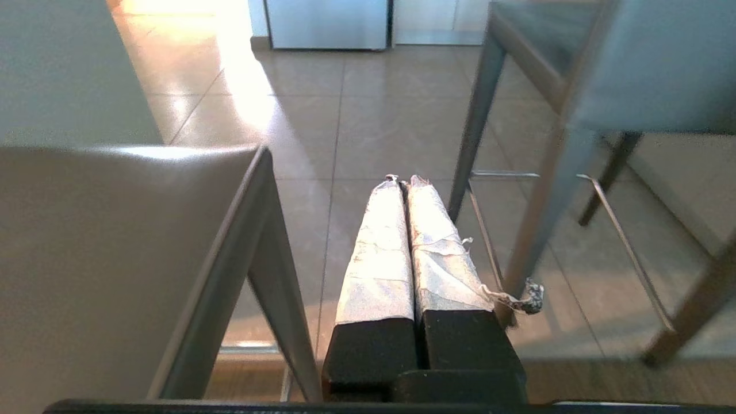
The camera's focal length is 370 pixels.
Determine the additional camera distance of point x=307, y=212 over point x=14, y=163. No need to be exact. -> ~795 mm
